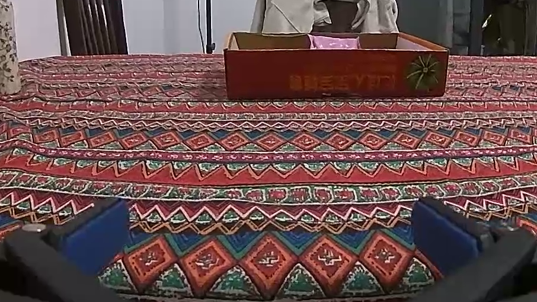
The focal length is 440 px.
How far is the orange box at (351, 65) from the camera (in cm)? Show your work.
Real size: about 31.3 cm
Opposite edges: (225, 65), (447, 65)
Size in the image = 447 - 225 = 222 px
Distance = focal length * real size / size in the image = 440 * 31.3 / 222 = 62.0 cm
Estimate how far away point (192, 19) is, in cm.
217.8
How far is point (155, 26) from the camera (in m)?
2.012
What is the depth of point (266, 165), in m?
0.385
